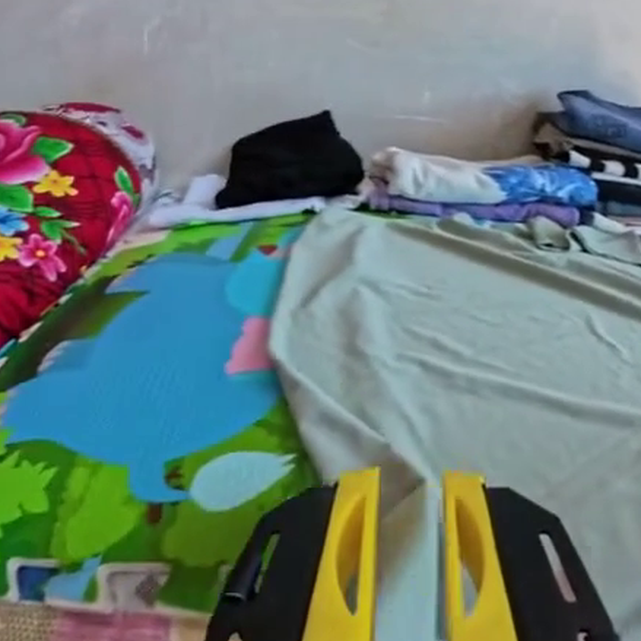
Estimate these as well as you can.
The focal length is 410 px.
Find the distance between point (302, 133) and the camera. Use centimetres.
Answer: I'd estimate 114.6 centimetres.
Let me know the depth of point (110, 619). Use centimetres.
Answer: I'd estimate 23.3 centimetres.
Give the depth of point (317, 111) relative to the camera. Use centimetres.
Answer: I'd say 118.9 centimetres.
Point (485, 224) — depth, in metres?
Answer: Around 0.835 metres.
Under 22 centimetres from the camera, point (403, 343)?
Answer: No.
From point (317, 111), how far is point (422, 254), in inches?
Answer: Estimated: 29.2 inches.
